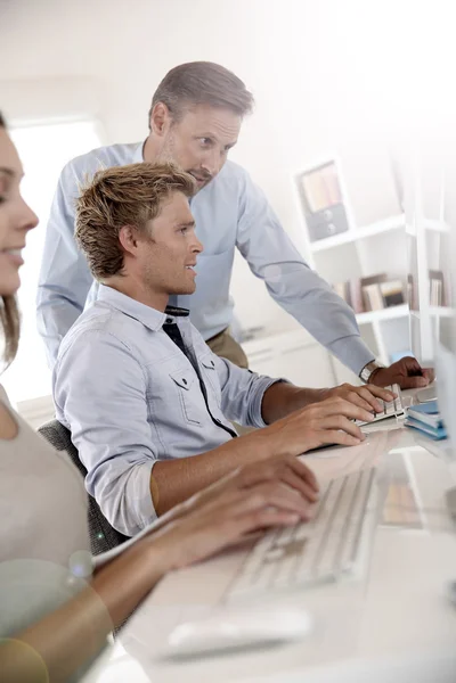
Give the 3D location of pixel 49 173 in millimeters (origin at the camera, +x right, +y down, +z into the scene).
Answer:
(-232, -219, 906)

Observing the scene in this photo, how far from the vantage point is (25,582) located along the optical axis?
0.58 m

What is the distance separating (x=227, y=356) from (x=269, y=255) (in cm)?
16

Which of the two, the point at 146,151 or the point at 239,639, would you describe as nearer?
the point at 239,639

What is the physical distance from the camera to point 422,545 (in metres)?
0.47

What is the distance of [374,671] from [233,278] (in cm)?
72

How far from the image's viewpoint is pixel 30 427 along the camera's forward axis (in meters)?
0.70

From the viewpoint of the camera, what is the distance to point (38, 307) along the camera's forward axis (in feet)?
2.97

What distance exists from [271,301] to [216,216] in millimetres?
147

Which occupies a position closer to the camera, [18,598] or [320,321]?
[18,598]

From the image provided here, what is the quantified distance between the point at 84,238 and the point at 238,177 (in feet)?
0.78

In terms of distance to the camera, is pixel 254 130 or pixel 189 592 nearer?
pixel 189 592

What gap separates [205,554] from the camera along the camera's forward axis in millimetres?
533

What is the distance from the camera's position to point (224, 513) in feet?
1.79

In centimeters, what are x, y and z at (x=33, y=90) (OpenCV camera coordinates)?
(-25, -32, 89)

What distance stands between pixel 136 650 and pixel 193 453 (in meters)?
0.54

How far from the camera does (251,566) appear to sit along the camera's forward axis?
488mm

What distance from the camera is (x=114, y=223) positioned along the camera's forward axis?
922 mm

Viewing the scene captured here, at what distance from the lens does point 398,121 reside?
3.32 ft

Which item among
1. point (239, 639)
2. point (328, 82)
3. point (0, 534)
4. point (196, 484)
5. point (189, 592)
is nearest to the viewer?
point (239, 639)

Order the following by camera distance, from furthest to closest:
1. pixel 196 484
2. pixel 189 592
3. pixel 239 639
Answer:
pixel 196 484, pixel 189 592, pixel 239 639

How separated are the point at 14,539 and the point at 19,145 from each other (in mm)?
511

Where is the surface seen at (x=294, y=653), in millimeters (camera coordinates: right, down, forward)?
(34, 161, 358)
